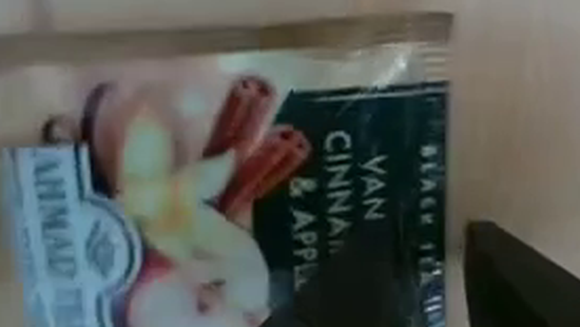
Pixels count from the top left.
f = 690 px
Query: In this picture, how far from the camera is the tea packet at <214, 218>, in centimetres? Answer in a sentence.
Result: Measured from the camera, the tea packet at <214, 218> is 10.7 centimetres away.
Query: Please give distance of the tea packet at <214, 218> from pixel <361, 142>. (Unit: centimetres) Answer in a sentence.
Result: The actual distance between the tea packet at <214, 218> and pixel <361, 142> is close to 2.5 centimetres.
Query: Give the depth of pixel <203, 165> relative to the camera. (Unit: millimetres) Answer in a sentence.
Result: Pixel <203, 165> lies at roughly 105 millimetres from the camera.
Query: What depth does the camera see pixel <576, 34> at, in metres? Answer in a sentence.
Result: The estimated depth of pixel <576, 34> from the camera is 0.097 metres.
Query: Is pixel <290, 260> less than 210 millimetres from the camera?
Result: Yes.
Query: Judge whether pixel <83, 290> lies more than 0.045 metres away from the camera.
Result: Yes.
